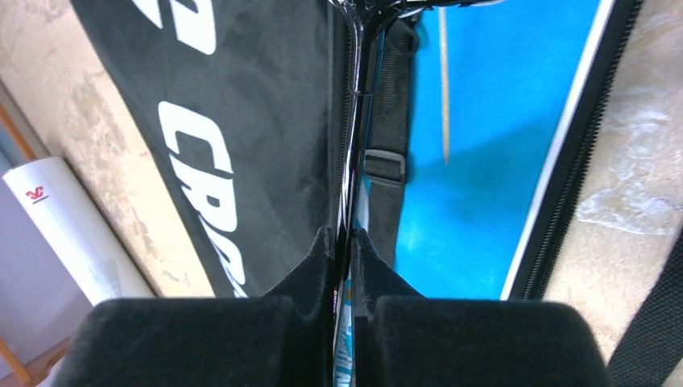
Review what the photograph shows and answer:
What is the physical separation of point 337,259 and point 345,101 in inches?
3.00

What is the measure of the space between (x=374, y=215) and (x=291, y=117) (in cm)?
6.8

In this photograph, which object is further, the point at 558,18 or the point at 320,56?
the point at 320,56

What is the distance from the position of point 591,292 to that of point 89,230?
54.1cm

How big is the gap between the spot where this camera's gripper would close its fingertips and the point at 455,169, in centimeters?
5.6

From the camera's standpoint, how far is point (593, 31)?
0.347 ft

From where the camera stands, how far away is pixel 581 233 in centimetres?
14.7

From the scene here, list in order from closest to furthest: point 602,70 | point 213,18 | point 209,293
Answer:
point 602,70
point 213,18
point 209,293

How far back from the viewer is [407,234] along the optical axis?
184 millimetres

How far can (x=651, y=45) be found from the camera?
0.111m

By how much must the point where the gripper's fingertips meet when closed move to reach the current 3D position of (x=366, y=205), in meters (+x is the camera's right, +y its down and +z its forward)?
(0.012, -0.012, 0.041)

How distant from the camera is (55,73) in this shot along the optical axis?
14.56 inches

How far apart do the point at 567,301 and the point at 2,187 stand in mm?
799

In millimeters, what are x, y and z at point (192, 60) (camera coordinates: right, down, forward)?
(-88, -78, 196)

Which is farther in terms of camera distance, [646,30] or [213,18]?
[213,18]

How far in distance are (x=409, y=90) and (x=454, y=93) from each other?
0.064ft

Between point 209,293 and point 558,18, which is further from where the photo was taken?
point 209,293

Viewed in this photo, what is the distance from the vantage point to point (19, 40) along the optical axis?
384mm

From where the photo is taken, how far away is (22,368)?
1.540 feet

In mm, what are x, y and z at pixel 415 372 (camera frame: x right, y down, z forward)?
(6, 15, 30)

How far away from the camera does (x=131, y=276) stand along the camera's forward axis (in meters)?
0.480

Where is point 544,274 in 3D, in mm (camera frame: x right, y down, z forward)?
(90, 34, 158)

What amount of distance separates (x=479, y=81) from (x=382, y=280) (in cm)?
8.7

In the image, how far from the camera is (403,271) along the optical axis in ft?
0.651

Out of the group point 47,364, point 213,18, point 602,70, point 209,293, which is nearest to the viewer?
point 602,70

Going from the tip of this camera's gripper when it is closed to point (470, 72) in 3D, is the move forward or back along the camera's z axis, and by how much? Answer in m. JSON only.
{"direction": "back", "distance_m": 0.018}

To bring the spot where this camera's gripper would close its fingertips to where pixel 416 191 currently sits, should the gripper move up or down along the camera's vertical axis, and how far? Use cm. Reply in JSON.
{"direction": "up", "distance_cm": 1.9}
